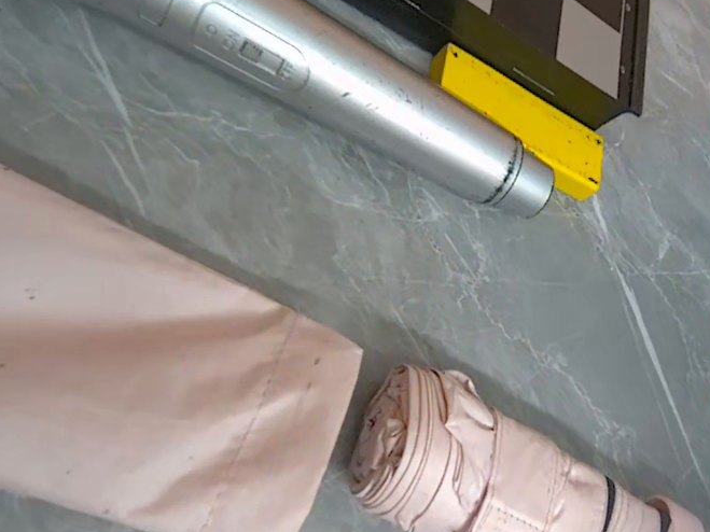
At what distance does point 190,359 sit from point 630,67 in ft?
0.777

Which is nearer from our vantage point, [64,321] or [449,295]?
[64,321]

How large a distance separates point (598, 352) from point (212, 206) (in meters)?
0.179

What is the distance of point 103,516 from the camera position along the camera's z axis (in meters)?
0.212

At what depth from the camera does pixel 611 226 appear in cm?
35.3

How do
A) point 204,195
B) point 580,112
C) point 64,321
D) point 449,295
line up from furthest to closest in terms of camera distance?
point 580,112 > point 449,295 > point 204,195 > point 64,321

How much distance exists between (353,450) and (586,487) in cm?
8.8

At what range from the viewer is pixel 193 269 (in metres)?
0.249

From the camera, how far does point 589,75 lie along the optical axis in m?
0.319

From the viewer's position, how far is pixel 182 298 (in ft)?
0.803

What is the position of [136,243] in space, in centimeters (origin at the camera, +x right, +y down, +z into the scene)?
(-6.2, -0.5, 24.2)

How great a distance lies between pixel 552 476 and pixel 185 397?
4.96 inches

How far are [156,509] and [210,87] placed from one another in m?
0.143

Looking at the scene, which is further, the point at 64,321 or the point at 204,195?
the point at 204,195

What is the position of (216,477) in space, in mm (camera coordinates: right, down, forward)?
(-37, 57, 218)

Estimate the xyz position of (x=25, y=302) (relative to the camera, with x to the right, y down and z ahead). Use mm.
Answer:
(-87, 11, 227)

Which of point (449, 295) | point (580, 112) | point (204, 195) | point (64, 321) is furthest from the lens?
point (580, 112)

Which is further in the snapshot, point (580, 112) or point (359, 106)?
point (580, 112)

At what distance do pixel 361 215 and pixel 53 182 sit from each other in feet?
0.336

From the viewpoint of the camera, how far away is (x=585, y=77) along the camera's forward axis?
319 millimetres

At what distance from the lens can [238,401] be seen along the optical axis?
0.748 feet

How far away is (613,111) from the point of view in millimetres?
329

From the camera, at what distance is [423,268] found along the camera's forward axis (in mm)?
301
